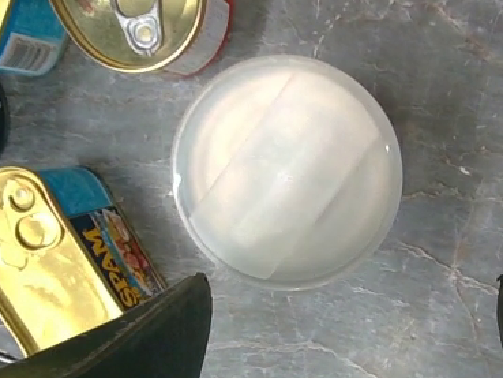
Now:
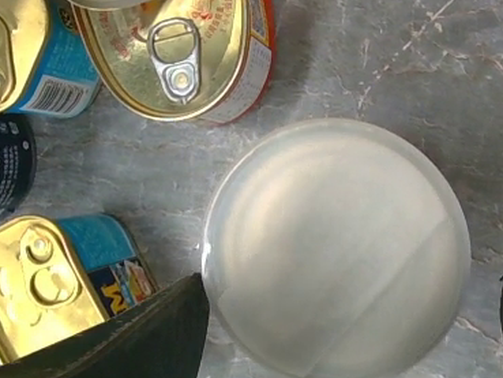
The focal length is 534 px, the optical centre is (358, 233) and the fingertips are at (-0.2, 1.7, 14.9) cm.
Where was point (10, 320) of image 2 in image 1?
out of view
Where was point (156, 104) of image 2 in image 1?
[122, 57]
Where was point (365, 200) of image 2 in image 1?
[310, 124]
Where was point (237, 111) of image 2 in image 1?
[200, 63]
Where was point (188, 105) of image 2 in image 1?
[153, 57]
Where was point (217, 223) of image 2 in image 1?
[183, 154]
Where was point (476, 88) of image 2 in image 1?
[421, 33]
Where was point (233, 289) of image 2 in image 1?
[200, 208]
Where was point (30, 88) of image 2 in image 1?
[0, 45]
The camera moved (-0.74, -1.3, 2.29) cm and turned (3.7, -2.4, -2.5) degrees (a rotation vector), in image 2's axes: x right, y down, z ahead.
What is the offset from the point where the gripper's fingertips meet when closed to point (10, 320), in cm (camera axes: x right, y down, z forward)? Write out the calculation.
In image 1: out of view, so can't triangulate
Depth ≈ 22.1 cm
Right of the camera ≈ -14.6 cm
Down from the camera ≈ 3.6 cm
From the fingertips = (right, down, depth) − fingertips = (-14.6, 3.6, 22.1) − (-0.2, 1.7, 14.9) = (-14.4, 1.9, 7.2) cm
Between the fingers? no
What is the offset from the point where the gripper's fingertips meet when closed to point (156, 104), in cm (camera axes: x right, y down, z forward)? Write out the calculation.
In image 1: (122, 57)
Lens distortion: small, but there's too little parallax to triangulate reliably
Depth ≈ 20.9 cm
Right of the camera = (x − centre x) × depth / focal length = (156 − 358) × 20.9 / 534 = -7.9 cm
Down from the camera = (y − centre y) × depth / focal length = (104 − 233) × 20.9 / 534 = -5.0 cm
From the fingertips = (right, down, depth) − fingertips = (-7.9, -5.0, 20.9) − (-0.2, 1.7, 14.9) = (-7.7, -6.7, 6.0) cm
Between the fingers? no
